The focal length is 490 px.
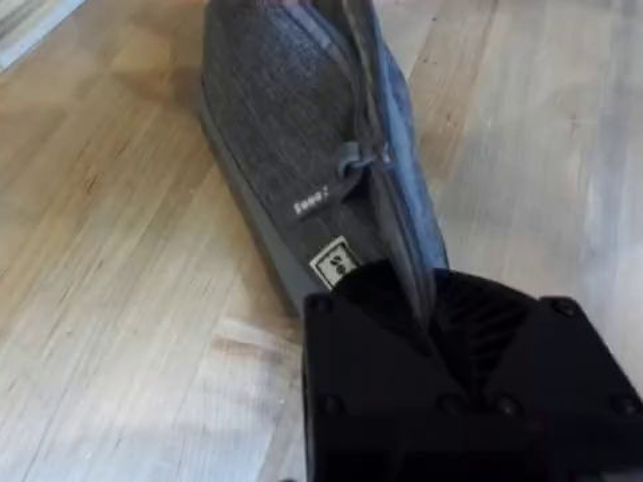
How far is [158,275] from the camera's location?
10.10 inches

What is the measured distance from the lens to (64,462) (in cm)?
21.2

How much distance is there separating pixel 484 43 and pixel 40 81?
12.36 inches

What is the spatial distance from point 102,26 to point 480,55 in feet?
0.889

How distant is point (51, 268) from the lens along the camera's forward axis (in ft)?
0.812

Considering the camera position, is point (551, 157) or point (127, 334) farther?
point (551, 157)

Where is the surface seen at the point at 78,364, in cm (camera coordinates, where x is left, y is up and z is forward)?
(11.8, -6.0, 23.0)

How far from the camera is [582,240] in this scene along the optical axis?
1.040 feet

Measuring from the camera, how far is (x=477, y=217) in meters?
0.310

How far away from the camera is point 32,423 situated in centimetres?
21.6

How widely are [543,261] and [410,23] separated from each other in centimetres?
20.3

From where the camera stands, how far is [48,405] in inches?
8.67

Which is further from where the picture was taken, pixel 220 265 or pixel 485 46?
pixel 485 46

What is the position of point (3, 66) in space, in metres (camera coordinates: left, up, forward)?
(0.196, 0.108, 0.291)

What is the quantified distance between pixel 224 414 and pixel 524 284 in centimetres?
18.7

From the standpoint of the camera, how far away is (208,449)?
0.740ft

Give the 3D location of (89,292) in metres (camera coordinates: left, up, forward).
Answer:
(0.120, -0.027, 0.246)

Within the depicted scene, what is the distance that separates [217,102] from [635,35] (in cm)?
36.3

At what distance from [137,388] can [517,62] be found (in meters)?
0.346

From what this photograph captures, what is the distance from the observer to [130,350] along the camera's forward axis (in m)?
0.238

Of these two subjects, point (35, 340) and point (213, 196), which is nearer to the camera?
point (35, 340)

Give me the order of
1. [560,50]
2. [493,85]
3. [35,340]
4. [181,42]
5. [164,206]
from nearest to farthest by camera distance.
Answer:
[35,340]
[164,206]
[181,42]
[493,85]
[560,50]

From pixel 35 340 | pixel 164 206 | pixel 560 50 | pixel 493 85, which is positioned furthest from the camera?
pixel 560 50
